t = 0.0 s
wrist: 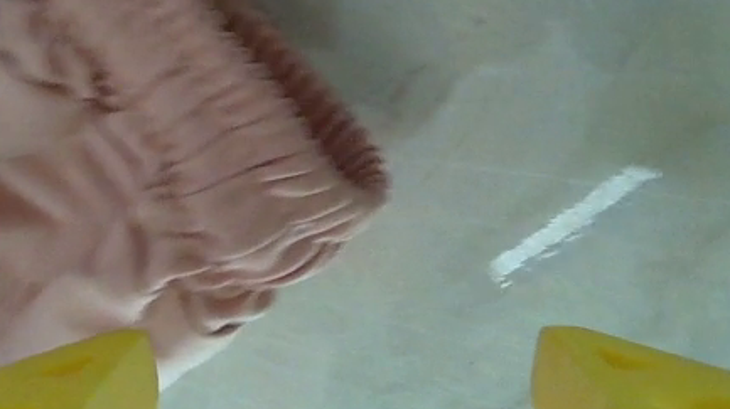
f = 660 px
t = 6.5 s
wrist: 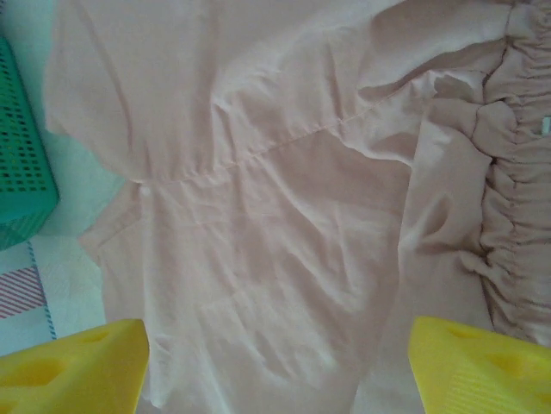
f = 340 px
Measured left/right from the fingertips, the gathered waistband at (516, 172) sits 3.4 inches to the right.
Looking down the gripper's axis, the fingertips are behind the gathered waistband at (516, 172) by 1.8 inches.
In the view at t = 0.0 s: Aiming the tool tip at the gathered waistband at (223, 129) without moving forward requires 0.7 inches to the left and 1.0 inches up.
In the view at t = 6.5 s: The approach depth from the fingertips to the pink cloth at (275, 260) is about 5.2 inches.
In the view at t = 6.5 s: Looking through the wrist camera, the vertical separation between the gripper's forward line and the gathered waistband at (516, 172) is 1.2 inches up.
